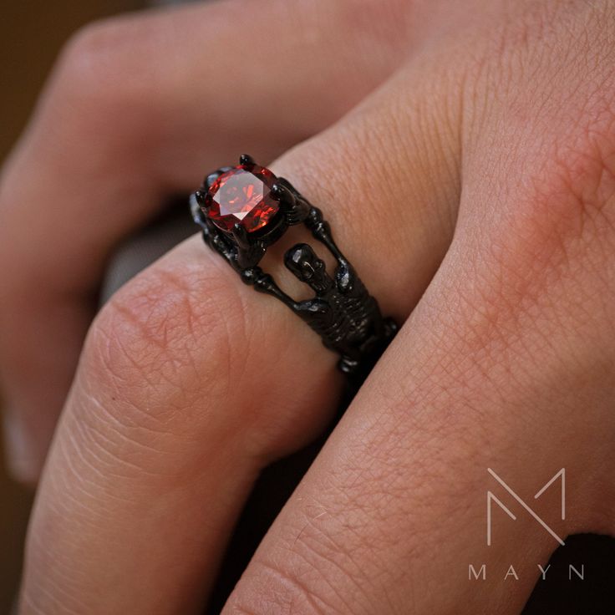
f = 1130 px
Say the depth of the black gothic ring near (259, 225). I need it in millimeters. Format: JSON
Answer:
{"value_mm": 100}
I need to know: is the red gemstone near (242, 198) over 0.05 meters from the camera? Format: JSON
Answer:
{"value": true}
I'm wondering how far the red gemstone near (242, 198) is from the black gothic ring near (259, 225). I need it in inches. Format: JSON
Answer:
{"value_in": 0.1}
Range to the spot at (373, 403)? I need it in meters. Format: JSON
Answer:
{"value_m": 0.098}
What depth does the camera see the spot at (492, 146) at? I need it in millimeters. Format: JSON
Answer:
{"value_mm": 100}
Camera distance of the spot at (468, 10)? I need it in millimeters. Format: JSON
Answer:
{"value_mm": 112}
